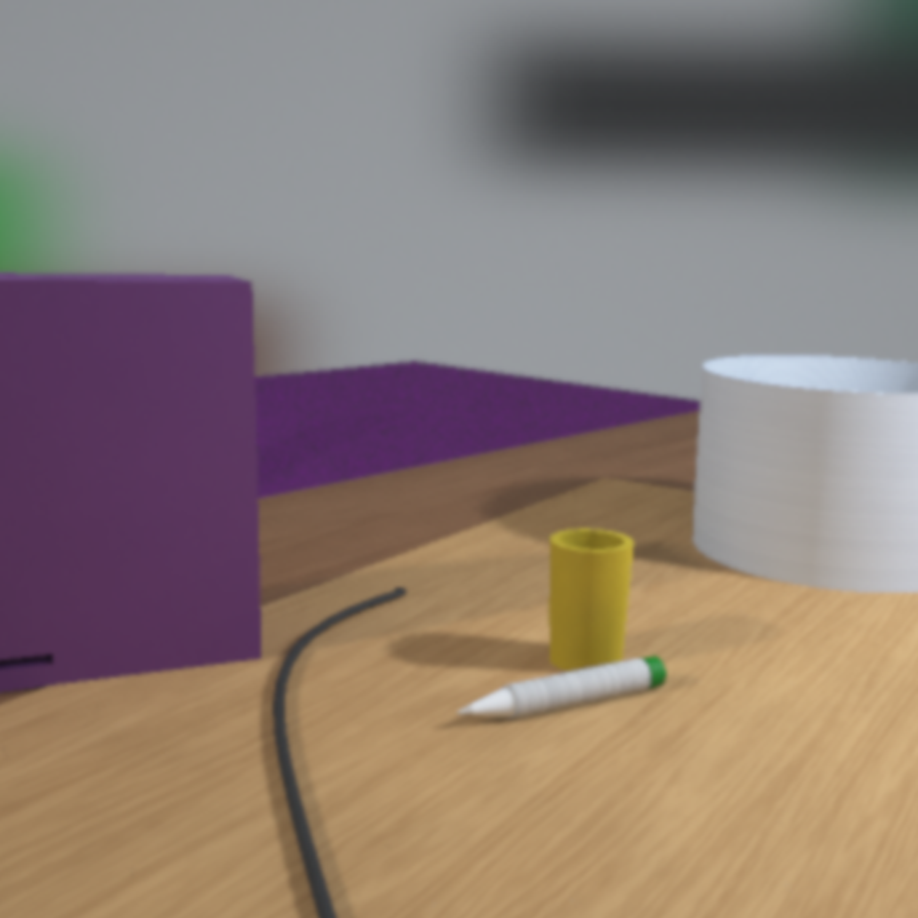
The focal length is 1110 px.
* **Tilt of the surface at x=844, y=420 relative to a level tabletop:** 90°
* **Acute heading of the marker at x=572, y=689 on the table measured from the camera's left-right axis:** 27°
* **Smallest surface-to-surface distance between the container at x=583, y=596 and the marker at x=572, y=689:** 1.2 centimetres
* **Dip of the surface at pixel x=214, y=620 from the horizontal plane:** 90°
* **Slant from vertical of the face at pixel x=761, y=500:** 1°
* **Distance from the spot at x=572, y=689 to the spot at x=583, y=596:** 4.2 centimetres
